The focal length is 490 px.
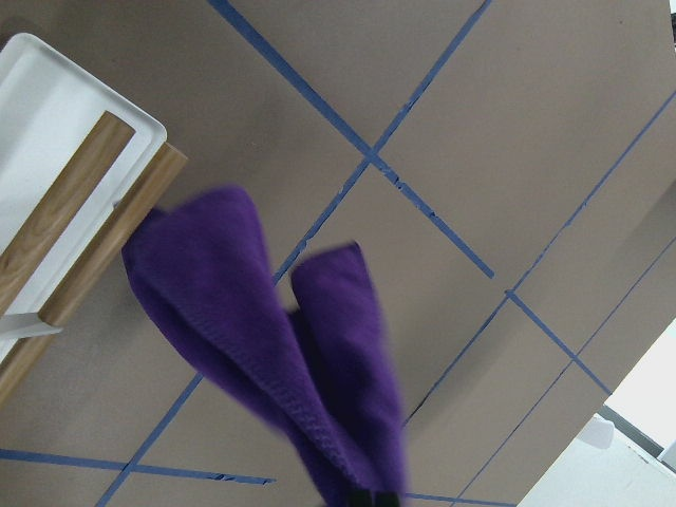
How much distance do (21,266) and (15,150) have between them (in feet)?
0.435

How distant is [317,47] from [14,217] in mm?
254

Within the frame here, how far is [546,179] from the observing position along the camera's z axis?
662 millimetres

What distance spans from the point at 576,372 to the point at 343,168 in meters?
0.895

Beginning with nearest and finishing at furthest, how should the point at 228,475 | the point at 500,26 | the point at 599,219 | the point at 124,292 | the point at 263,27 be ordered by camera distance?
the point at 263,27 < the point at 124,292 < the point at 500,26 < the point at 228,475 < the point at 599,219

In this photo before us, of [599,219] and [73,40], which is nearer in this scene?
[73,40]

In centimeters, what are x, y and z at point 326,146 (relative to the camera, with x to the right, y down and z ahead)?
(-1.0, -10.0, 44.4)

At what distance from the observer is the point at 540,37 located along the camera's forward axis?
1.718 feet

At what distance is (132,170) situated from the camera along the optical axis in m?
0.359

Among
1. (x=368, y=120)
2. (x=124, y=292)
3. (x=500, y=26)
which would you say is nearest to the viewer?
(x=124, y=292)

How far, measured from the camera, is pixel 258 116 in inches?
15.50

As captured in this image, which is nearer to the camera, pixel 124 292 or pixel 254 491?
pixel 124 292

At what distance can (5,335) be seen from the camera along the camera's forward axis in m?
0.244

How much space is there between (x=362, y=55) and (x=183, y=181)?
18.4cm

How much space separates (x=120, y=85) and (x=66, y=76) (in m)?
0.033

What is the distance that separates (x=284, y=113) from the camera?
15.96 inches

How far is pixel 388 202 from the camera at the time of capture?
1.706 ft

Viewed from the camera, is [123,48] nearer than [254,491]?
Yes

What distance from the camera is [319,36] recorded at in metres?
0.389

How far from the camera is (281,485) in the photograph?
0.666 m

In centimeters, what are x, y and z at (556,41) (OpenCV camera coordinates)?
(24.0, -23.7, 54.1)

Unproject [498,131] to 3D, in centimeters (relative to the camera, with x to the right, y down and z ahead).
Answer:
(18.2, -14.3, 56.1)

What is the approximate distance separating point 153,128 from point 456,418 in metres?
0.732
